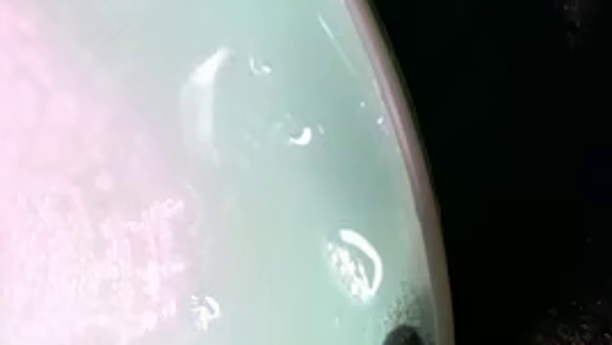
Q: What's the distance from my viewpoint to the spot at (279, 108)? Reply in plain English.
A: Seen from the camera, the spot at (279, 108) lies at a depth of 3.9 inches.
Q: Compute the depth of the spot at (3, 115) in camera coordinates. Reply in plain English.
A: From the lens, the spot at (3, 115) is about 4.7 inches away.
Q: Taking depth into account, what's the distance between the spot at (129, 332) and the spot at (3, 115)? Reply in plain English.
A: The straight-line distance between the spot at (129, 332) and the spot at (3, 115) is 1.5 inches.
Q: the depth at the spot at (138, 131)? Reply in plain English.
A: The z-distance from the camera to the spot at (138, 131) is 4.4 inches.
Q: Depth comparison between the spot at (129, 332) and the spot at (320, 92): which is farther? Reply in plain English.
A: Between the spot at (320, 92) and the spot at (129, 332), the one that lies farther from the camera is the spot at (129, 332).
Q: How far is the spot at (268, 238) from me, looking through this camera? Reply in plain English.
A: The z-distance from the camera to the spot at (268, 238) is 4.3 inches.
